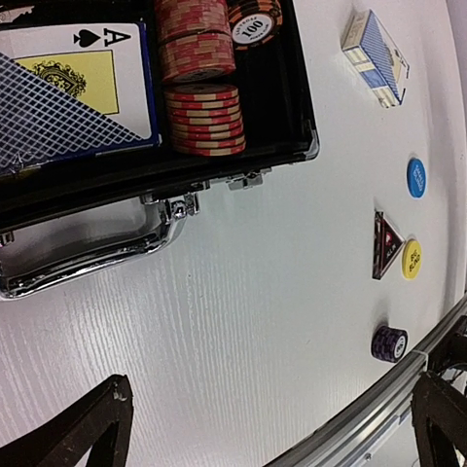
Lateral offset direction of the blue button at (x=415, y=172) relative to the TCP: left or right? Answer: right
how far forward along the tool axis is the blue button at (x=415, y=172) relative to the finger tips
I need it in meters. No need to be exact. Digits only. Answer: 0.32
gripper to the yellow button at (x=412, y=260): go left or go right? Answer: right
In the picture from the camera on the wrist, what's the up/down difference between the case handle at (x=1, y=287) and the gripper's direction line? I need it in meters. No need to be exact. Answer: up: 0.02
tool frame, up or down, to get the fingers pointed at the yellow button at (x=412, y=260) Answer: down
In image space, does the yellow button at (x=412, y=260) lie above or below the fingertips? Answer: above
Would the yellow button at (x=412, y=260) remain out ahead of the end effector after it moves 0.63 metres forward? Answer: no
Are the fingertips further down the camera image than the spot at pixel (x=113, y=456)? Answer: no
